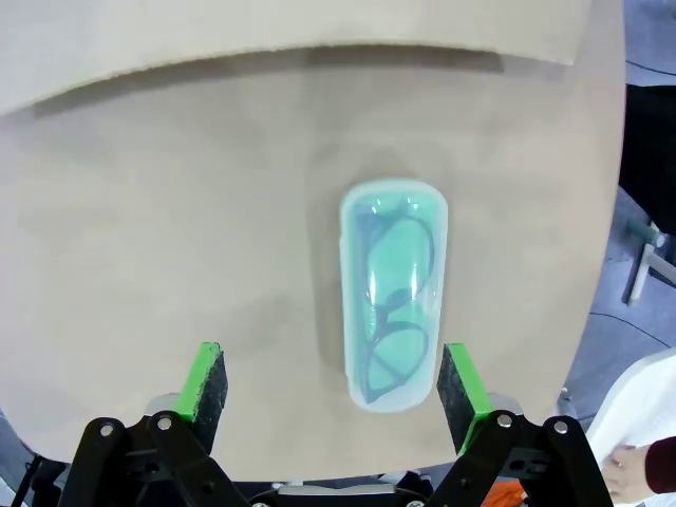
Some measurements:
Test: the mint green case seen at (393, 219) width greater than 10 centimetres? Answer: no
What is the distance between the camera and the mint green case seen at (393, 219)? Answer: The camera is 208 millimetres from the mint green case seen at (393, 219).
